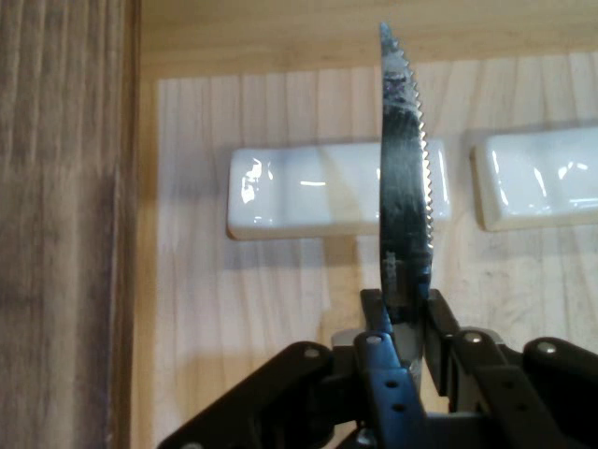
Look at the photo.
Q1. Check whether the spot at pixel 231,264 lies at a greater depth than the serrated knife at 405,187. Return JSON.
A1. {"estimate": true}

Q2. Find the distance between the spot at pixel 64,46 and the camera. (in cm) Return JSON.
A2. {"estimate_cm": 19.1}

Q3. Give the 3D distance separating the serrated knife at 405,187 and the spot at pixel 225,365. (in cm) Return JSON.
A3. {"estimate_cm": 15.0}

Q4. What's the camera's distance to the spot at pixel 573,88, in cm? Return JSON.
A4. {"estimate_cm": 28.8}

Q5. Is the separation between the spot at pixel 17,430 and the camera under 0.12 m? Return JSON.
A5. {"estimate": false}

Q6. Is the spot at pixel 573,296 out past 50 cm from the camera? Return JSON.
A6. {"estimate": false}

